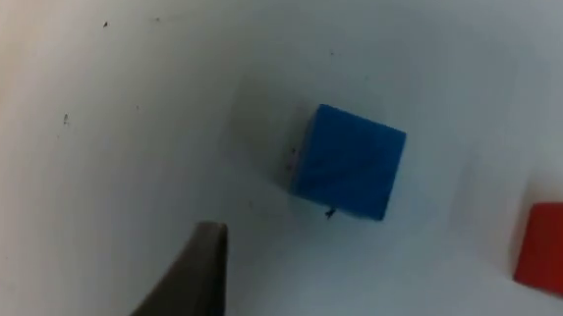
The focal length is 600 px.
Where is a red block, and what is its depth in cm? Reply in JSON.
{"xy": [539, 246], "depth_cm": 31.9}
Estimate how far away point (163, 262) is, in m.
0.327
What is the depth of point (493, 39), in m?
0.358
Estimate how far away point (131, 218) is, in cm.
33.2
